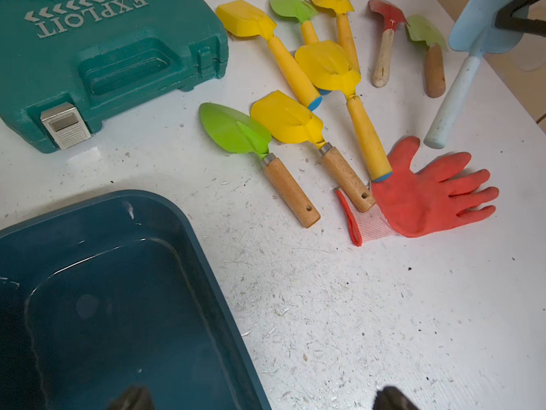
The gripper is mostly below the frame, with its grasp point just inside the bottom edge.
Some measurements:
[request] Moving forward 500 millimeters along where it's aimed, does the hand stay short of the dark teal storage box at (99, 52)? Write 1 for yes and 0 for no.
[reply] 0
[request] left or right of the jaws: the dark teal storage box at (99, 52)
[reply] left
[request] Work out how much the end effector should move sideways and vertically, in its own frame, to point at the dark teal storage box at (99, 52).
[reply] left 167 millimeters, then up 122 millimeters
